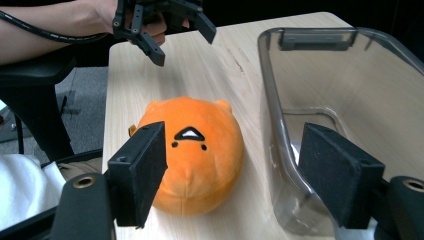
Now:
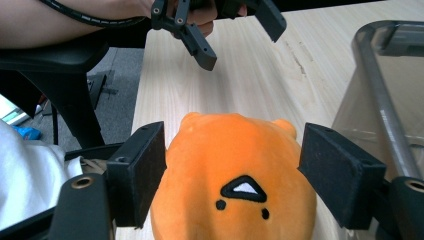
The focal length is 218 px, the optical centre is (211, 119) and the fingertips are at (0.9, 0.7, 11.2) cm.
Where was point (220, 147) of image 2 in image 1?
[173, 114]
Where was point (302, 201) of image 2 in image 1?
[230, 142]
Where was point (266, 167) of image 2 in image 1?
[204, 122]
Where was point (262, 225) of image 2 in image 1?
[202, 153]
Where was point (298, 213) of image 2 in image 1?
[227, 149]
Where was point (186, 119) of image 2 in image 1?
[149, 105]
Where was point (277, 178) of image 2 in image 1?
[211, 128]
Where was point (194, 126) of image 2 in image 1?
[155, 107]
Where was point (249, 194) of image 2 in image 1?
[193, 137]
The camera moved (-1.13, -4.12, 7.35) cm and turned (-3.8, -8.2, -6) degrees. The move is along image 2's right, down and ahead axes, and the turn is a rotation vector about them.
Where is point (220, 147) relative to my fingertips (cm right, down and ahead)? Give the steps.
Match in image 1: (173, 114)
Lens distortion: small
Corrected for the turn = (173, 114) rotated by (3.8, 8.2, 6) degrees = (206, 97)
Disparity in y = 97 - 147 = -50 px
Pixels from centre = 97 - 119 = -22 px
Depth = (focal length * move down - pixels from centre * move ahead) / disparity = (218 * (-4.12) - (-22) * 7.35) / (-50) = (-898.16 - (-161.7)) / (-50) = -736.46 / (-50) = 14.7 cm
Right of the camera = (x - centre x) * depth / focal length = (220 - 211) * 14.7 / 218 = 0.6 cm
Down from the camera = (y - centre y) * depth / focal length = (147 - 119) * 14.7 / 218 = 1.9 cm
Offset = (right, down, depth) - fingertips = (0.6, 1.9, 14.7) - (0.9, 0.7, 11.2) = (-0.3, 1.2, 3.5) cm
If I closed now, would that point be between the fingertips? no
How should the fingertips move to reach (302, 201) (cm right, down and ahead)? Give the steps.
Match in image 1: (230, 142)
Lens distortion: small
Corrected for the turn = (230, 142) rotated by (3.8, 8.2, 6) degrees = (260, 131)
Disparity in y = 131 - 201 = -70 px
Pixels from centre = 131 - 119 = 12 px
Depth = (focal length * move down - pixels from centre * move ahead) / disparity = (218 * (-4.12) - 12 * 7.35) / (-70) = (-898.16 - 88.2) / (-70) = -986.36 / (-70) = 14.1 cm
Right of the camera = (x - centre x) * depth / focal length = (302 - 211) * 14.1 / 218 = 5.9 cm
Down from the camera = (y - centre y) * depth / focal length = (201 - 119) * 14.1 / 218 = 5.3 cm
Offset = (right, down, depth) - fingertips = (5.9, 5.3, 14.1) - (0.9, 0.7, 11.2) = (5.0, 4.6, 2.9) cm
If I closed now, would that point be between the fingertips? no
